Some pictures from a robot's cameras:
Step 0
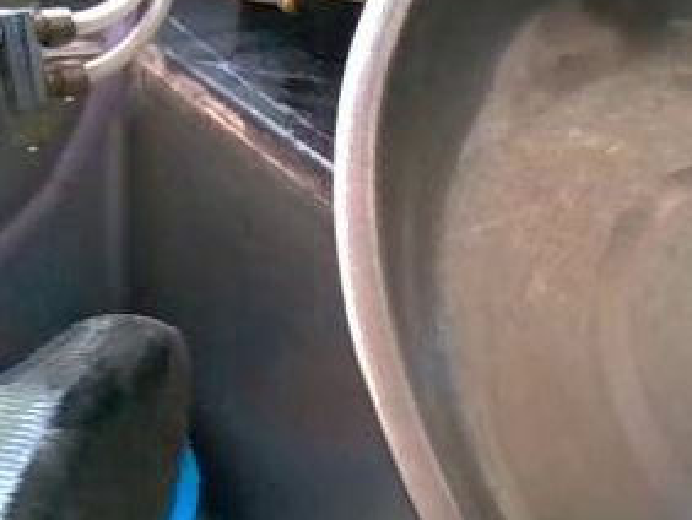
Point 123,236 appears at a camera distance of 494 mm.
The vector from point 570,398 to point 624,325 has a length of 18 mm.
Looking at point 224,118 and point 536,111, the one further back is point 224,118.
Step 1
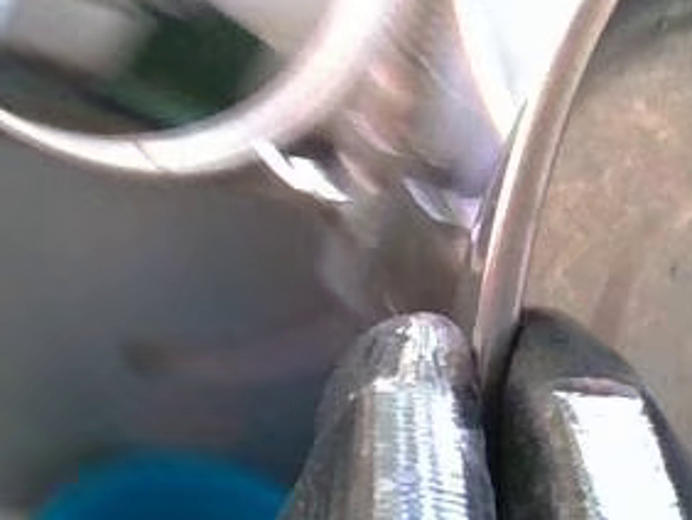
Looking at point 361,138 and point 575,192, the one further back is point 361,138.
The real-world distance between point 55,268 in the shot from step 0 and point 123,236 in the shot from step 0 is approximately 37 mm.
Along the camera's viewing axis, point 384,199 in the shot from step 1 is 293 mm out.
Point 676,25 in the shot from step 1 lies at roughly 152 mm from the camera.
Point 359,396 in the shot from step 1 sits 74 mm from the camera.
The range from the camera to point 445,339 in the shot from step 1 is 84 mm.
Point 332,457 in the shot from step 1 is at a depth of 69 mm.
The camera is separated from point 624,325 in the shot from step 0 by 148 mm.
